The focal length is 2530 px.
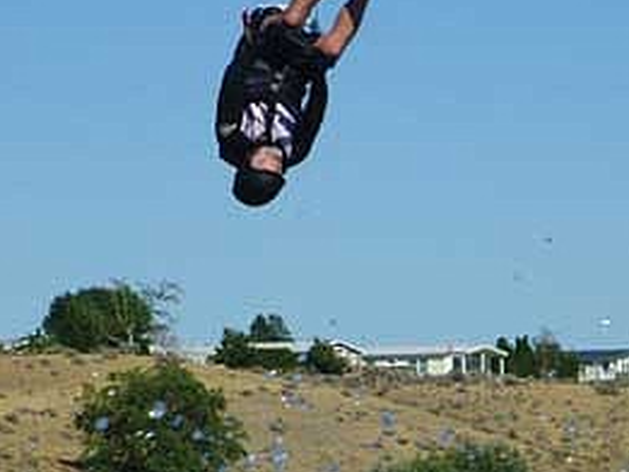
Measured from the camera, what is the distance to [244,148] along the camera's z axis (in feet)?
63.4

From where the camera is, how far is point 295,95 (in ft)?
63.6

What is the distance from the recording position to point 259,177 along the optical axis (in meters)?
19.2

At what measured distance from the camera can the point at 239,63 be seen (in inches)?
765

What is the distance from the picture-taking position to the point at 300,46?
62.6 feet

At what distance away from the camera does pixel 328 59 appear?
19.1 meters

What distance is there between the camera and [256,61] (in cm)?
1928

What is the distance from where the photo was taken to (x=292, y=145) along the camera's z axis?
19.4 m
